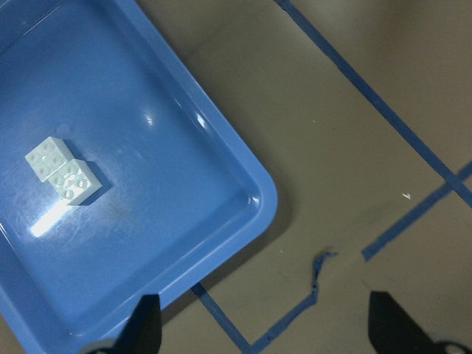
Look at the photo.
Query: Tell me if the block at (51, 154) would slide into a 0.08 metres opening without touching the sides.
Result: Yes
